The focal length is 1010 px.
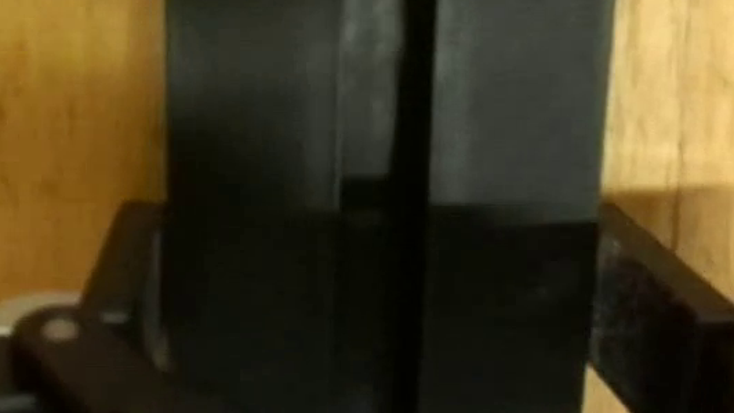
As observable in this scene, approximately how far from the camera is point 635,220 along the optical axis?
17.6cm

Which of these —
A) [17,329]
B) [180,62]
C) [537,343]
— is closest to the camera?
[17,329]

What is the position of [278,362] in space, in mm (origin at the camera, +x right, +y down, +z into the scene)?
(-13, 23, 151)

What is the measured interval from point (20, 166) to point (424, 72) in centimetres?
6.4

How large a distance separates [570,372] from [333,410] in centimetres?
3.6

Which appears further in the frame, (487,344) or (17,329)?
(487,344)

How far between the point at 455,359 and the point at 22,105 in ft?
0.25

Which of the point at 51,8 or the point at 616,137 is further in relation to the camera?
the point at 616,137

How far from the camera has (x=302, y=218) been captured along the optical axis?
0.15m

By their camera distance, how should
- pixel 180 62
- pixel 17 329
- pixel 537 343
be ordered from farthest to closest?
pixel 537 343
pixel 180 62
pixel 17 329

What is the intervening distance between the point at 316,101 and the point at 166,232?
0.094 ft

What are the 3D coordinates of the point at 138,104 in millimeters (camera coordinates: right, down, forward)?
(-35, -16, 154)

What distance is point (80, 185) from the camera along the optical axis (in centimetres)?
15.6

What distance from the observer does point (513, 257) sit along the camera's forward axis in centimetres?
15.4

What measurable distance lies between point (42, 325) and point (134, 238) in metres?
0.03

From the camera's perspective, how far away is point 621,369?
15.3 cm

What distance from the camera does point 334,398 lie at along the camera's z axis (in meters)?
0.16

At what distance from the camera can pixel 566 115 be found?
0.491 ft

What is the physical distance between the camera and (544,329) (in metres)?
0.16

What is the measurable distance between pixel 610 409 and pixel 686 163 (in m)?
0.04

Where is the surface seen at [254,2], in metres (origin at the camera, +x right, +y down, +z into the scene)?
(-0.015, -0.028, 0.136)

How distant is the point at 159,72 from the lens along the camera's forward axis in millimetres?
153

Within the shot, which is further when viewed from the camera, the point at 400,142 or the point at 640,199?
the point at 640,199
